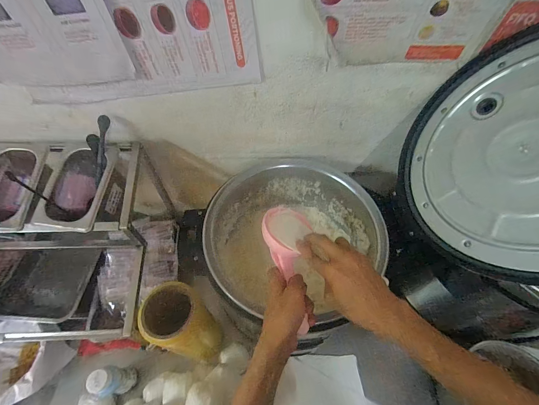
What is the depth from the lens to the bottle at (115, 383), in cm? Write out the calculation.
Edges: (85, 384), (138, 376)
Physical size parallel to the image plane: about 11.8 cm
Size in the image = sqrt((138 - 85)^2 + (384 - 376)^2) = 54 px
Focal length: about 260 px
Distance = focal length * physical size / size in the image = 260 * 11.8 / 54 = 56.8 cm
